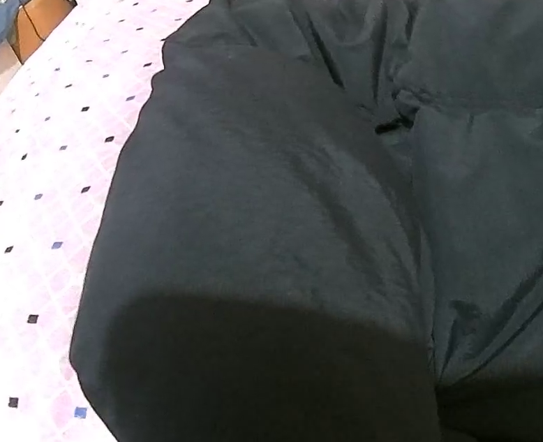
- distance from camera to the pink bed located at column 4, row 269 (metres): 0.255
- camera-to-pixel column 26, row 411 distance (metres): 0.192
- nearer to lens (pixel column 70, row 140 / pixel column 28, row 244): pixel column 28, row 244
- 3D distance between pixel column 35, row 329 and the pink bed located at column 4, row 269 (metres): 0.066
